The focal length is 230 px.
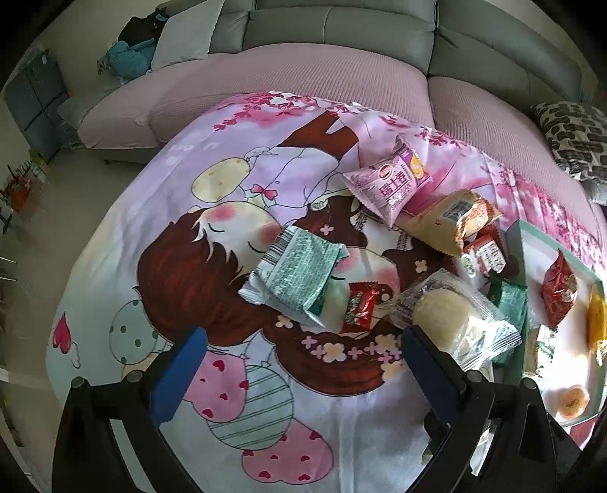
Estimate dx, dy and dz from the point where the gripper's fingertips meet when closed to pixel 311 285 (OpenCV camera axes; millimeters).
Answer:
(6, -18, 32)

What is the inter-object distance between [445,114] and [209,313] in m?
0.573

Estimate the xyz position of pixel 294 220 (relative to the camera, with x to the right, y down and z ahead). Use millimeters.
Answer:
(-7, -37, 211)

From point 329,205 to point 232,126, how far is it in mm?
198

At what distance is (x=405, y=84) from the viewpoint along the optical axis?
0.419m

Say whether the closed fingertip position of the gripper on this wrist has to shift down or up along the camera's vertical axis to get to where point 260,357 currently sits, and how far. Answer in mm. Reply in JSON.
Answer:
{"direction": "down", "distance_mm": 36}

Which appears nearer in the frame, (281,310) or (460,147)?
(281,310)

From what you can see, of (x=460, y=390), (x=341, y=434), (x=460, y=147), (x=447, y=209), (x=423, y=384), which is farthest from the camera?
(x=460, y=147)

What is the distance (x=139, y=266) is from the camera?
0.187 metres

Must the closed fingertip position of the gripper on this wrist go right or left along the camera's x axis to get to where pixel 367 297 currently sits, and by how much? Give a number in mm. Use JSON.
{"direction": "right", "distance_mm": 46}

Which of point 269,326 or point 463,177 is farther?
point 463,177

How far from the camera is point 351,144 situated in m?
0.248

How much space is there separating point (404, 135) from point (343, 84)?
23.8 cm

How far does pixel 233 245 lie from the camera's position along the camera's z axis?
19.8cm

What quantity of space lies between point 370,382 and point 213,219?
0.640 feet

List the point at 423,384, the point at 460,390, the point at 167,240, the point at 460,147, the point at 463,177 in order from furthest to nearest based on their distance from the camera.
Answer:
the point at 460,147, the point at 463,177, the point at 167,240, the point at 423,384, the point at 460,390

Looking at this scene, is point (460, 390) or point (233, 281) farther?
point (233, 281)

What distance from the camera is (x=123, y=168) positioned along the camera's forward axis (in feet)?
3.148

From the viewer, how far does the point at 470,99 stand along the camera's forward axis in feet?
1.291

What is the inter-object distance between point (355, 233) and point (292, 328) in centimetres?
10.0

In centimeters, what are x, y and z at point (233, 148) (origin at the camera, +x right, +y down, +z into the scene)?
(-8.5, -13.8, 25.3)

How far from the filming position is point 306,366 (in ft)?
0.516

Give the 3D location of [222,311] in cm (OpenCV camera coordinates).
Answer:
(-6.4, 3.9, 17.4)

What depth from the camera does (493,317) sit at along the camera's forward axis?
0.115 meters

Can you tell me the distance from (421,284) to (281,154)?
7.69 inches

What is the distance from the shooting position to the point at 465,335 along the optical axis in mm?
111

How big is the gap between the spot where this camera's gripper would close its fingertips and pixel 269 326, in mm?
50
